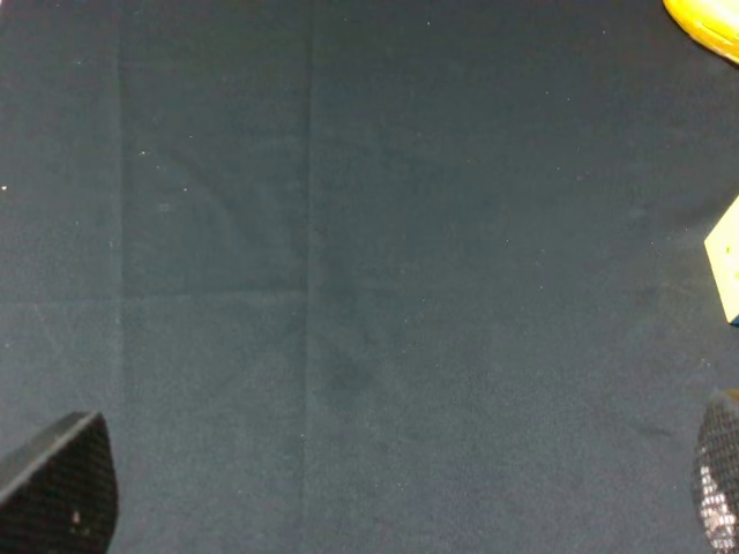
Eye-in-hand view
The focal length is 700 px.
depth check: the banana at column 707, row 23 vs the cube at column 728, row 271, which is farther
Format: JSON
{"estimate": "banana"}
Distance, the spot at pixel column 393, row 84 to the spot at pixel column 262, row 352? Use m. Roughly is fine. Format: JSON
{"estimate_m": 0.22}
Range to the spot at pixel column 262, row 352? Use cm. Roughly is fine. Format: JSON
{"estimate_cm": 38}
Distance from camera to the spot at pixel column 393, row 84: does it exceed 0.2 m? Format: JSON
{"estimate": true}
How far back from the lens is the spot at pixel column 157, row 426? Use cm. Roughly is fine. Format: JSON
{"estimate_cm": 35}
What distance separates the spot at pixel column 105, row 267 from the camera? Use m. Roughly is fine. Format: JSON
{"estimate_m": 0.40}
